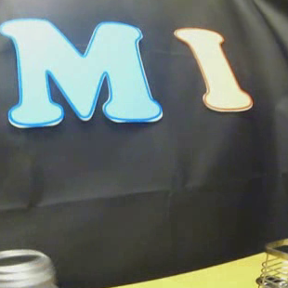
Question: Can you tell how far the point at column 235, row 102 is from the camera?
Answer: It's 0.775m away.

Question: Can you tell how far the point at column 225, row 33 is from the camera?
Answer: About 0.848m from the camera.

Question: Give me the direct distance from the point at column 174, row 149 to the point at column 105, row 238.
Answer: That's roughly 0.258m.

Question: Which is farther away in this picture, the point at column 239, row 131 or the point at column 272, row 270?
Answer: The point at column 239, row 131, I'd say.

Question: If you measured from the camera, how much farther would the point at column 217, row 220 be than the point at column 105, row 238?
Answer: Around 0.127m deeper.

